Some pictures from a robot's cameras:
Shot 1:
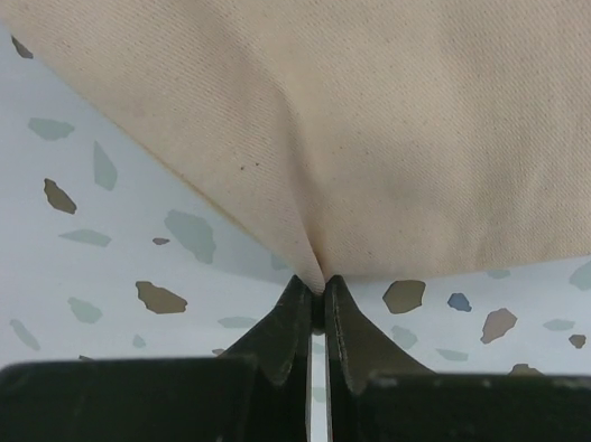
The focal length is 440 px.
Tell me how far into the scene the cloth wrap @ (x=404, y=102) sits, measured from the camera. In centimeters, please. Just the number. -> 10.7
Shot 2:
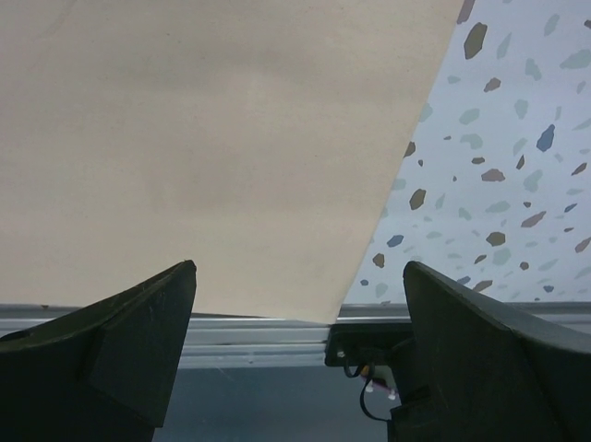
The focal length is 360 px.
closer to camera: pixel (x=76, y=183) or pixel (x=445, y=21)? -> pixel (x=445, y=21)
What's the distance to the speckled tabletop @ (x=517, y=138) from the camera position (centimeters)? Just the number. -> 26.8
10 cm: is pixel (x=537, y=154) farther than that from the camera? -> yes
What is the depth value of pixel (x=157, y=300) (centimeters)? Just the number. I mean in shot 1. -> 15.9
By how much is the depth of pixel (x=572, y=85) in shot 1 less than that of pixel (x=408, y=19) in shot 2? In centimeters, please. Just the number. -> 11.1
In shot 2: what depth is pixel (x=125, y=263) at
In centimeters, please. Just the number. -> 31.2
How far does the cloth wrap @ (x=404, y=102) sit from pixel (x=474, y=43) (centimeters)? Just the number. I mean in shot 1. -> 2.0
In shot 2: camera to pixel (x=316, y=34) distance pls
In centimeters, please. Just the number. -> 21.2
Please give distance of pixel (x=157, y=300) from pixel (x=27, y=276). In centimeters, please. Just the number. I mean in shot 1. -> 4.4
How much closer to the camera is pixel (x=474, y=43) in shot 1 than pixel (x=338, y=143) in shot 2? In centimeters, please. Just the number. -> 16.1
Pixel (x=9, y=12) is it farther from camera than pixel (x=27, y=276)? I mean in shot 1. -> no
